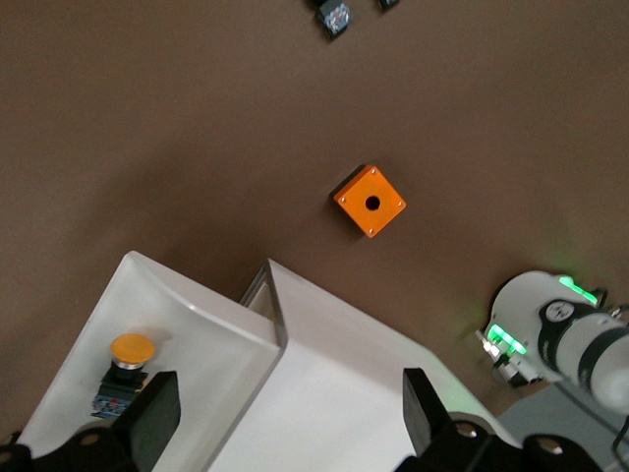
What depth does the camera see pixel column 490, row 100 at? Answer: About 598 mm.
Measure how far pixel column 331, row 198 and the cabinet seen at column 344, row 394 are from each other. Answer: About 319 mm.
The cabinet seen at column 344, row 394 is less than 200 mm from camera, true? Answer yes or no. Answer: no
